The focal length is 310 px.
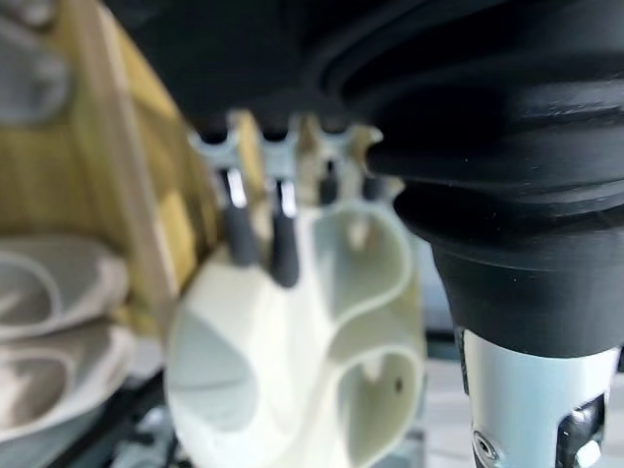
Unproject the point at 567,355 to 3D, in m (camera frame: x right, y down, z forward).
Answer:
(0.067, 0.032, 0.078)

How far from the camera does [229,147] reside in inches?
4.58

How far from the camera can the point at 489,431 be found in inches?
4.18

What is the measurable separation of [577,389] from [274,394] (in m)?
0.125

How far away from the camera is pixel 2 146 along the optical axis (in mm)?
312

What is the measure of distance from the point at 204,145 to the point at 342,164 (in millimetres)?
71

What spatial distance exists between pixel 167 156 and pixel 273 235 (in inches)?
2.53

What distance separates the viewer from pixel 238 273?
160 mm

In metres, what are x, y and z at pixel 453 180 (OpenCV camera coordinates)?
(0.029, -0.011, 0.063)

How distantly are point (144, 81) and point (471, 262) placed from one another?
15.6cm

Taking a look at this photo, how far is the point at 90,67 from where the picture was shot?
0.437 feet

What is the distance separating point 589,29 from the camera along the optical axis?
4.5 centimetres

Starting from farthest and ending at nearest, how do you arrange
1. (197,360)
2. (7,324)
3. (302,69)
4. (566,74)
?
1. (7,324)
2. (197,360)
3. (302,69)
4. (566,74)

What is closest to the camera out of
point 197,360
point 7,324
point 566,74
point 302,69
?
point 566,74

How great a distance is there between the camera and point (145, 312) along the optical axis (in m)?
0.383

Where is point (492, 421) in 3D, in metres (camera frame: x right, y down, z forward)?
(0.063, 0.066, 0.103)

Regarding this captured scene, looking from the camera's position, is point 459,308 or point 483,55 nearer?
point 483,55

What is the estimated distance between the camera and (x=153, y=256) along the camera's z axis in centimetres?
15.3

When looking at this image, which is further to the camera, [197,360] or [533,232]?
[197,360]

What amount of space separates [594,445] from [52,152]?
473mm

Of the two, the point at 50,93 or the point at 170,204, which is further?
the point at 50,93

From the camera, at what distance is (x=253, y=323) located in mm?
153

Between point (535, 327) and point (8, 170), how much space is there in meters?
0.440
